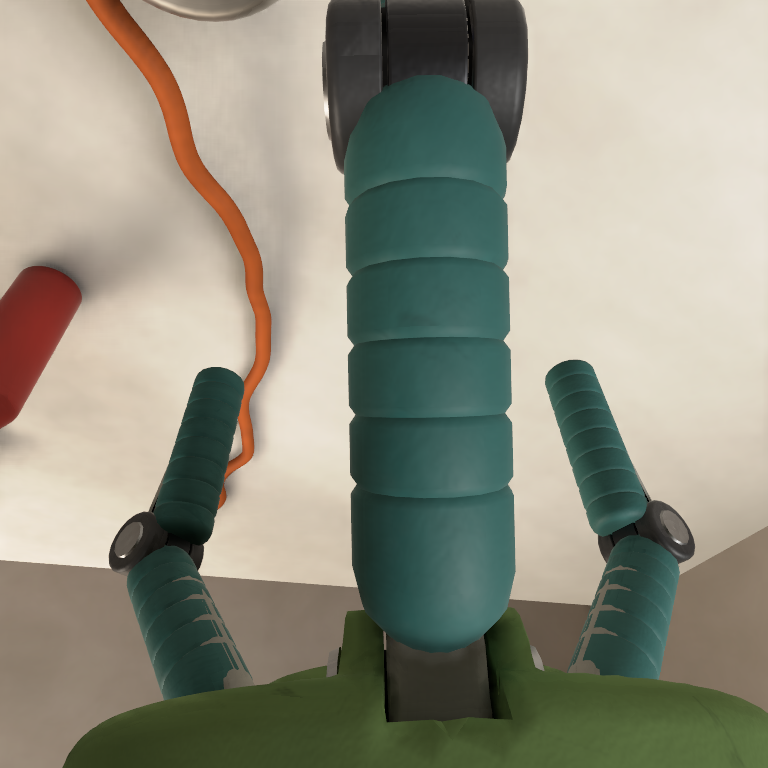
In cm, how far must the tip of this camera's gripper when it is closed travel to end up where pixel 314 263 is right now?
12.9

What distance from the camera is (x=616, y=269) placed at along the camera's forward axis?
0.831 feet

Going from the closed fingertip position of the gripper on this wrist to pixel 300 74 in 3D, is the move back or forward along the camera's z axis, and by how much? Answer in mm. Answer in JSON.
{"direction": "forward", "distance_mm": 57}

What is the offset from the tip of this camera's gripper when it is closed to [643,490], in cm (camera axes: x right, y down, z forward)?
(5.9, 4.7, -0.6)

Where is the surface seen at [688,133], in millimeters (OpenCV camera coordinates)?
(120, -98, 205)

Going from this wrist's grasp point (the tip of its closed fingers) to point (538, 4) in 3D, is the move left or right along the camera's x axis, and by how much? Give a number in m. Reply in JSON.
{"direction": "right", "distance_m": 0.048}

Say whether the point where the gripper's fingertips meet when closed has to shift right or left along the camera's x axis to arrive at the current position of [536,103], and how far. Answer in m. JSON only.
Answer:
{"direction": "right", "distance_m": 0.054}

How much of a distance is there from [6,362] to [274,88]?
151 millimetres

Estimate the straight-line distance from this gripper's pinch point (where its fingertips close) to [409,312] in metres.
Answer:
0.09

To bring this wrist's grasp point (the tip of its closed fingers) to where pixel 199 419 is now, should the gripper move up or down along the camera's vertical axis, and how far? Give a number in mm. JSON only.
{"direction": "down", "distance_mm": 31}

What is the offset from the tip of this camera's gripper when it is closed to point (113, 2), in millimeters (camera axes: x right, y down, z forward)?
(-78, -84, 15)

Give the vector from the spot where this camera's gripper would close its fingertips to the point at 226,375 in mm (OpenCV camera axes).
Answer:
(-46, 19, 14)

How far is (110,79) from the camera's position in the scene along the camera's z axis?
187 mm

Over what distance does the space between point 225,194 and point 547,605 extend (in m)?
2.35

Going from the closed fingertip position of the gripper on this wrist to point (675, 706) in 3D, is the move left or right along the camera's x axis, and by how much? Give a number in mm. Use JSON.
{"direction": "right", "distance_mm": 19}

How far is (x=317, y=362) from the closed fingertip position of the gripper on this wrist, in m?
0.18

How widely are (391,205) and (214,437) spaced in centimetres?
10.5

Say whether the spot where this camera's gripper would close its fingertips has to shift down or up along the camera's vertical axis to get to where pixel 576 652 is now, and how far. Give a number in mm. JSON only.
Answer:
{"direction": "down", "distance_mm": 70}

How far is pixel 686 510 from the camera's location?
445mm

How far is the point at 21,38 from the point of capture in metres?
0.18
